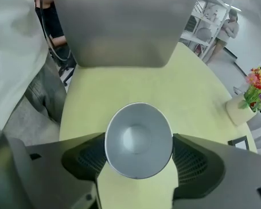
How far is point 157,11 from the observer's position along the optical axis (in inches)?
4.43

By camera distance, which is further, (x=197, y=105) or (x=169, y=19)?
(x=197, y=105)

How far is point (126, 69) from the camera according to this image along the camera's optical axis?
266 mm

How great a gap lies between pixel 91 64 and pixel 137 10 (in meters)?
0.208

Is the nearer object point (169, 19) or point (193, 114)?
point (169, 19)

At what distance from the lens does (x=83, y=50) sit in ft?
0.668

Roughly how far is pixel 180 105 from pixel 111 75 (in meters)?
0.223

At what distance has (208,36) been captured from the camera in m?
0.934

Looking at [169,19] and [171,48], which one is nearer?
[169,19]

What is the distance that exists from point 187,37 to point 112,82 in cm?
161.9

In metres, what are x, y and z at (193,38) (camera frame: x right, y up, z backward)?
(1.137, 1.188, -1.035)

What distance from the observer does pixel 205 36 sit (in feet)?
3.157

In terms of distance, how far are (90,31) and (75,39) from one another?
0.052 metres

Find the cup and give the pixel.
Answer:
(138,140)

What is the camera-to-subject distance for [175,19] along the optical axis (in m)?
0.123

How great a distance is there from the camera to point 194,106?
21.1 cm

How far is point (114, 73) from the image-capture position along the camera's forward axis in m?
0.256

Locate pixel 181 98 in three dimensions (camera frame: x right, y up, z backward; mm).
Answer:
(147, 14, -222)
